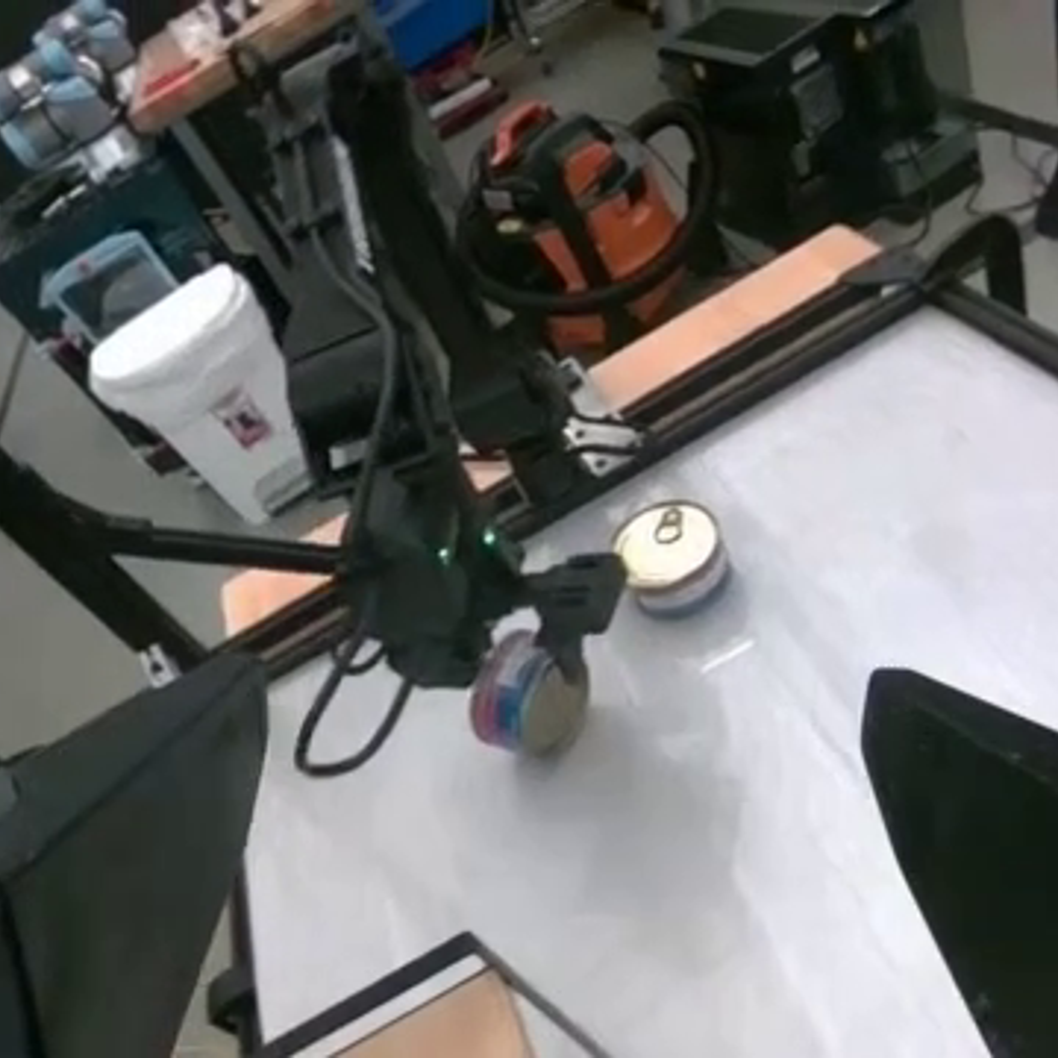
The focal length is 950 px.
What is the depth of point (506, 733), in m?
0.635
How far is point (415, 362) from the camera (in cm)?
50.9
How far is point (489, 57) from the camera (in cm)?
443.6
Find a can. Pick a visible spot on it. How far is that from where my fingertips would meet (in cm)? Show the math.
Where the fingertips would meet: at (579, 696), depth ≈ 10.9 cm
Can: at (668, 542), depth ≈ 71.4 cm
Ahead = object depth − fingertip depth = 71.4 − 10.9 = 60.5 cm
Right of the fingertips ≈ 12.5 cm
Down from the fingertips ≈ -1.3 cm
Straight-line distance = √(ahead² + right² + down²) = √(60.5² + 12.5² + (-1.3)²) = 61.8 cm
